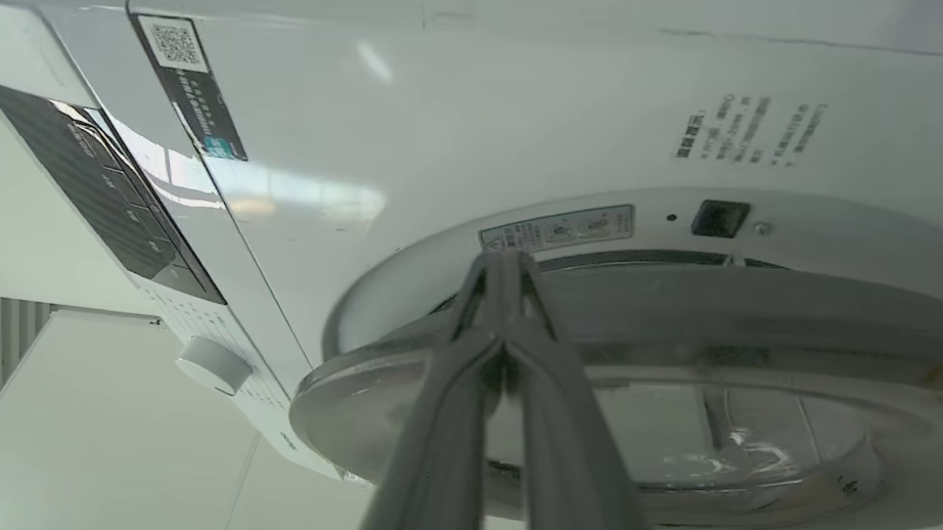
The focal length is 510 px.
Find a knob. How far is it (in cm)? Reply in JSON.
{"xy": [214, 366], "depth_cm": 39.1}
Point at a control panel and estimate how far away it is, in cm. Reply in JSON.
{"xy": [101, 180], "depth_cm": 25.7}
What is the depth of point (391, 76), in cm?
19.3
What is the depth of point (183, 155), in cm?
23.2
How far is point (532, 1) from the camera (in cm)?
18.2
